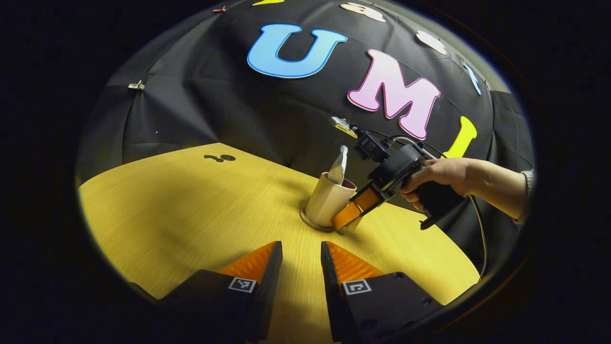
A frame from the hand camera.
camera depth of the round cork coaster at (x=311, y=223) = 29 centimeters
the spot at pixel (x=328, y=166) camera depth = 59 centimeters
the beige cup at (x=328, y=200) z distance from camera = 27 centimeters
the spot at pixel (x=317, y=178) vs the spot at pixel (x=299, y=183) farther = The spot at pixel (x=317, y=178)
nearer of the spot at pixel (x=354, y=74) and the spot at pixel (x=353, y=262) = The spot at pixel (x=353, y=262)
